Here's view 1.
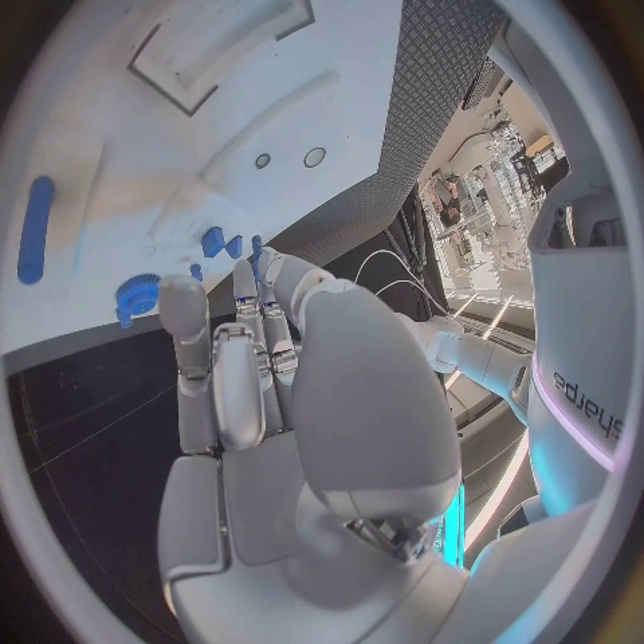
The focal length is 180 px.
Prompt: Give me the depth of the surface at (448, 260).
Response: 286.5cm

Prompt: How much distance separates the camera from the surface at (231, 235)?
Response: 18.8cm

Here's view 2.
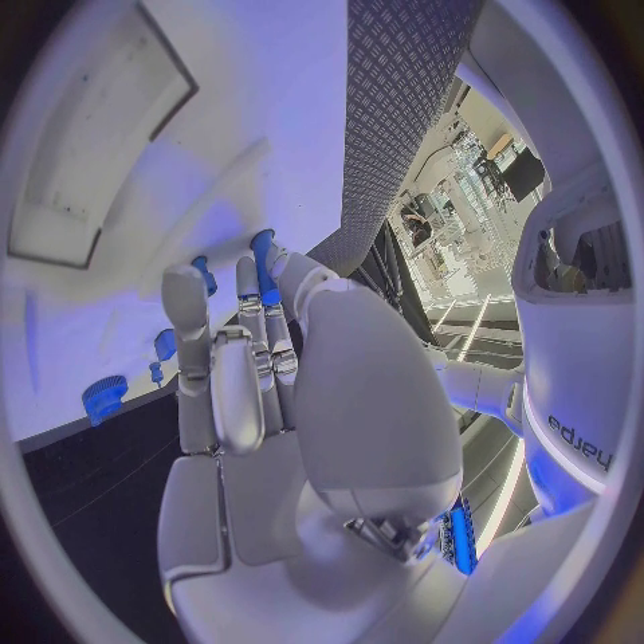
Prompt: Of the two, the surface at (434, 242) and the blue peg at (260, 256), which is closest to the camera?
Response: the blue peg at (260, 256)

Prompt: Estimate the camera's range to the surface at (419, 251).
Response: 294.8cm

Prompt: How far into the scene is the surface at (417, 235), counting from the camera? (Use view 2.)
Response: 282.5cm

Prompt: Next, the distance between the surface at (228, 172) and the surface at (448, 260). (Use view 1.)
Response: 389.9cm

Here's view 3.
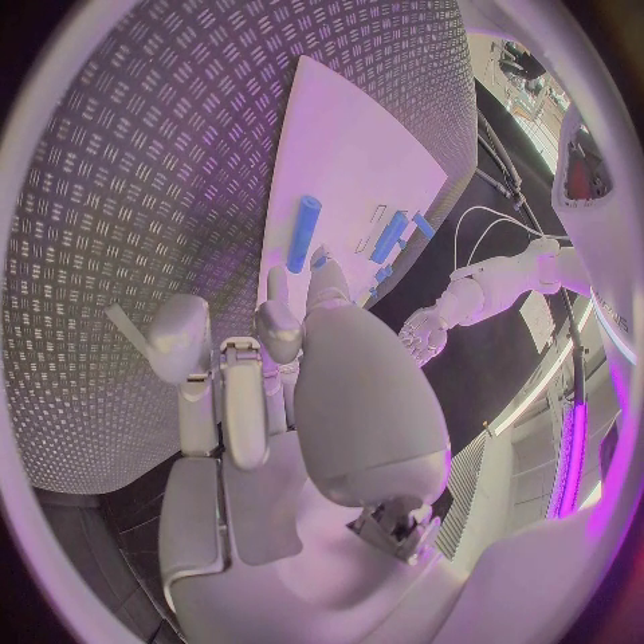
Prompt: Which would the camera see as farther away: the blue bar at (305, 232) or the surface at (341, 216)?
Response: the surface at (341, 216)

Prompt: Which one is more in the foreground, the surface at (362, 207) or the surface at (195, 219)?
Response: the surface at (195, 219)

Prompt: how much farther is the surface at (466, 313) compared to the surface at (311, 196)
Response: 22.0cm

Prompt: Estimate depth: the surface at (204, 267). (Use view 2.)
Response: 10.3cm

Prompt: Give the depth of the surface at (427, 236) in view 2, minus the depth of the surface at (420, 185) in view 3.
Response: 251.4cm

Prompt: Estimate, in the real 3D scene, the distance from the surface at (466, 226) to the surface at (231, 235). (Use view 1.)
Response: 375.8cm

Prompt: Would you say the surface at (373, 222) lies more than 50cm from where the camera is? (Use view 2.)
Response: no

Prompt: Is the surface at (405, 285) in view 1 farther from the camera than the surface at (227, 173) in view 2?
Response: yes

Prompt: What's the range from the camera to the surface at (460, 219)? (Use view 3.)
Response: 56.2cm

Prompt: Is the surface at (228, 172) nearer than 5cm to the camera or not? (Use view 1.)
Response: no

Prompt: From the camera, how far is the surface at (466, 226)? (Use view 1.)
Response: 238.2cm

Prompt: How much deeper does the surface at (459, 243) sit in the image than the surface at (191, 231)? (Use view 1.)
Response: 239.6cm

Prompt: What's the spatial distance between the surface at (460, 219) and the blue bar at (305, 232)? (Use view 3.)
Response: 80.8cm

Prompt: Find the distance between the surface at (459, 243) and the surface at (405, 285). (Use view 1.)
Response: 306.8cm

